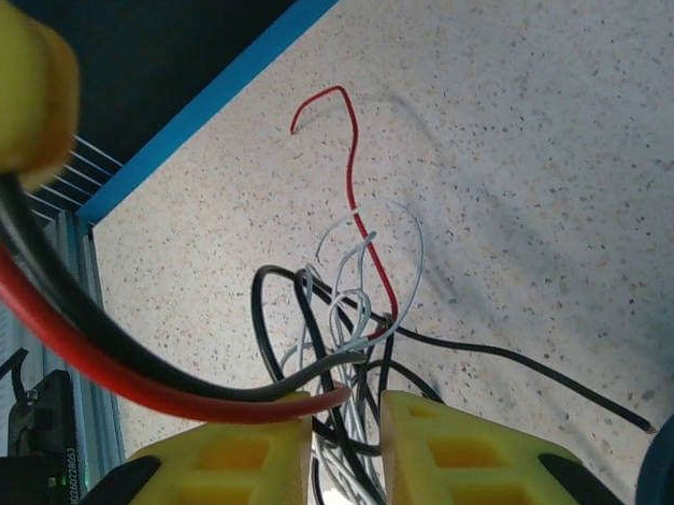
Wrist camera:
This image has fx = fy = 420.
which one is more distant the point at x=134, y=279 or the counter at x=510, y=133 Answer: the point at x=134, y=279
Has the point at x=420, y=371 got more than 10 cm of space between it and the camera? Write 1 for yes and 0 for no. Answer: 1
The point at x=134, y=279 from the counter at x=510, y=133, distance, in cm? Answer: 32.9 cm
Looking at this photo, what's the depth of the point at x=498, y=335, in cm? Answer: 21.4 cm
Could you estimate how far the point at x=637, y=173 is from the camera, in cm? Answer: 21.2 cm
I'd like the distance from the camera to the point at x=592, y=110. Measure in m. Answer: 0.236 m
